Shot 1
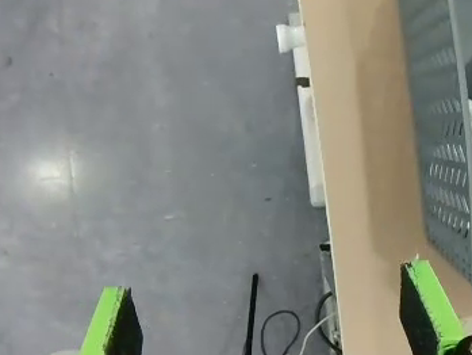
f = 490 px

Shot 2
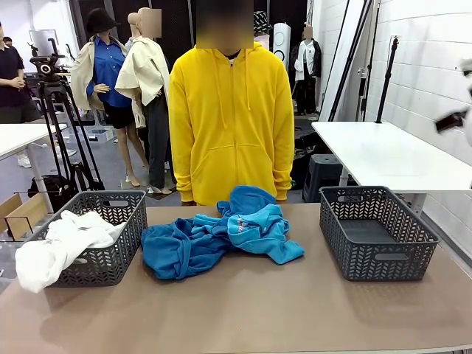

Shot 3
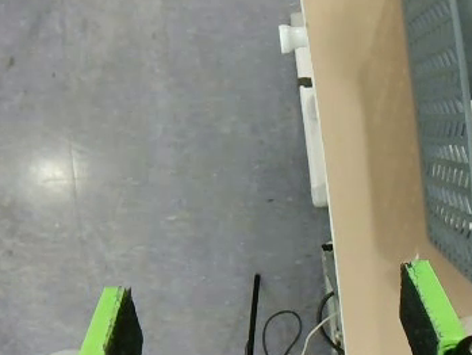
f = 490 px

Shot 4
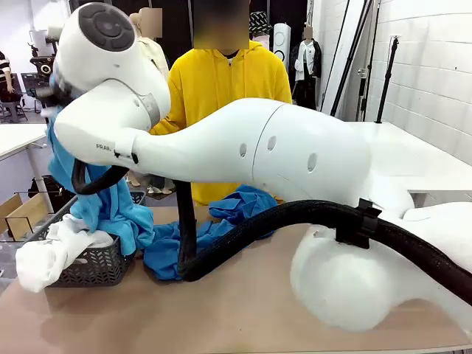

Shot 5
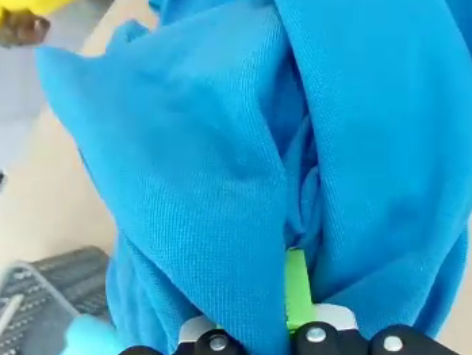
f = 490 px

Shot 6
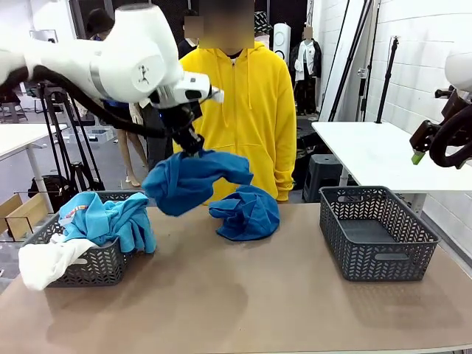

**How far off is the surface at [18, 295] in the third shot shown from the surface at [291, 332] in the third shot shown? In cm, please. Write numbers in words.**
Eighty-three centimetres

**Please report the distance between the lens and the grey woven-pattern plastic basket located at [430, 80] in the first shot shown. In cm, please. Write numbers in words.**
Thirty-five centimetres

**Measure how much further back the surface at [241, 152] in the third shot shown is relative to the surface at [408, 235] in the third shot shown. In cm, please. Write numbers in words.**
Eighty-eight centimetres

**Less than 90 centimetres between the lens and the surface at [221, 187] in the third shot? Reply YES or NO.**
NO

